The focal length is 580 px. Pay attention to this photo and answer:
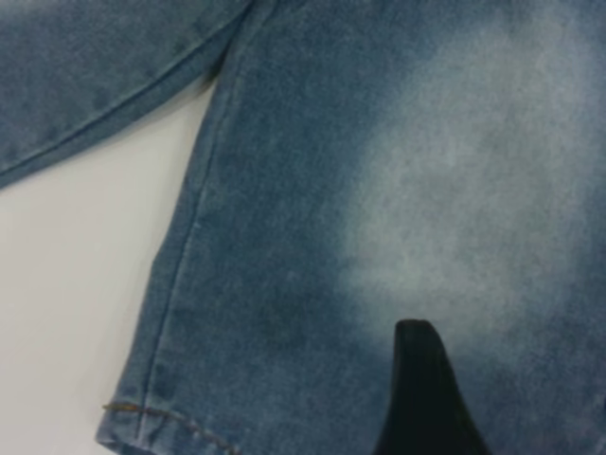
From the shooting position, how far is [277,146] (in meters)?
0.25

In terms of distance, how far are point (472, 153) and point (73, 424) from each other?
21.0 cm

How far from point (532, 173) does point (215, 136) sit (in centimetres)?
13.9

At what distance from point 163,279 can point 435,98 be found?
0.14 metres

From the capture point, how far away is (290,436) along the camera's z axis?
24.9 centimetres

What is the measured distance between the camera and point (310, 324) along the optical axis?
0.25 m

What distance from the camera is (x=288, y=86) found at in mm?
257

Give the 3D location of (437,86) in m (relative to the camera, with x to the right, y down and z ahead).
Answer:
(0.057, -0.066, 0.260)

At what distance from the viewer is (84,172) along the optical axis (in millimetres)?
270

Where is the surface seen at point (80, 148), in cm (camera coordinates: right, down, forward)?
(-10.4, -3.9, 26.7)

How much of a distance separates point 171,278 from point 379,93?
12.2 centimetres

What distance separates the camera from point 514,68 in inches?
10.24

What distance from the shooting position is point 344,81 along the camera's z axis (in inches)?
10.16

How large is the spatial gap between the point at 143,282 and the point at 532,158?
0.18 meters

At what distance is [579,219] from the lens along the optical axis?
0.815 ft

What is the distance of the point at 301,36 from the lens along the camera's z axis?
0.848 feet

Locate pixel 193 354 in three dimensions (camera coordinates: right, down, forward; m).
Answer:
(-0.050, 0.051, 0.249)

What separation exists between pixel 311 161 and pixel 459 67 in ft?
0.26
